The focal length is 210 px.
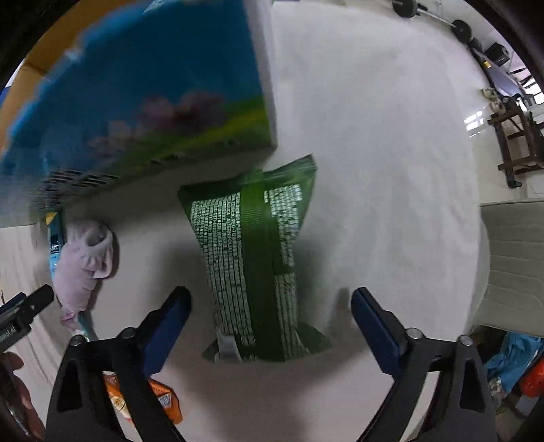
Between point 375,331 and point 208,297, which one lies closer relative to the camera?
point 375,331

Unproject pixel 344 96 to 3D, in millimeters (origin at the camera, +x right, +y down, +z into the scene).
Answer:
(56, -102, 129)

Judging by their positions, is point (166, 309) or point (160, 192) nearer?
point (166, 309)

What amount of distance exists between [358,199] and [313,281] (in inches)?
2.47

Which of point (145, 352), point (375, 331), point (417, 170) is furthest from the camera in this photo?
point (417, 170)

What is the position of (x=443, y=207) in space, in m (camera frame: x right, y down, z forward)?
(0.140, -0.018, 0.127)

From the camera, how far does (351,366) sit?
0.443 feet

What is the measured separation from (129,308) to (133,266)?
0.04m

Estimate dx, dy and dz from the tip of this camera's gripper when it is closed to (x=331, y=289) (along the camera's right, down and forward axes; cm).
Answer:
(3.9, 0.4, 0.4)

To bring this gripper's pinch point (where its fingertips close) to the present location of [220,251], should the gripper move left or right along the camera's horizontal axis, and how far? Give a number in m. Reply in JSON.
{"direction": "left", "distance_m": 0.026}

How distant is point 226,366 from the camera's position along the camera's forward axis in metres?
0.14

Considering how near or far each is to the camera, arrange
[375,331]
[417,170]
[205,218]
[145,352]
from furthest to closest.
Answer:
[417,170]
[205,218]
[375,331]
[145,352]

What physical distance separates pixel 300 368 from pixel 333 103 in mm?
203

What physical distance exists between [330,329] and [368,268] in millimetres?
52

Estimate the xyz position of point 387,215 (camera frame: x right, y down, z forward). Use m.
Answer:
(0.081, -0.010, 0.130)

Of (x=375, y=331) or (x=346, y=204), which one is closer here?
(x=375, y=331)

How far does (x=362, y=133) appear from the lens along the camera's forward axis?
0.13 meters

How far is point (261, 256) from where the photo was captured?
101 mm

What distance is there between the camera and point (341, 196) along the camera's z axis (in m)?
0.13

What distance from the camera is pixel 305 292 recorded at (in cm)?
13.4

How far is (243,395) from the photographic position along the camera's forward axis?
139 mm

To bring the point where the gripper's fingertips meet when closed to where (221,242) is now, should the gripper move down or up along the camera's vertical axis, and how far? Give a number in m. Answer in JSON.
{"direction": "up", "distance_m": 0.030}

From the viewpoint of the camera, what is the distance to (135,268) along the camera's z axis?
139mm

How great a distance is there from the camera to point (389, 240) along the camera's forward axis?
13.1 centimetres

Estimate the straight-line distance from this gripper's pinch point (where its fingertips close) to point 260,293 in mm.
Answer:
29

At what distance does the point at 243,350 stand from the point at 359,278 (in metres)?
0.09

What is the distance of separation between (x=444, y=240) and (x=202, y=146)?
0.628ft
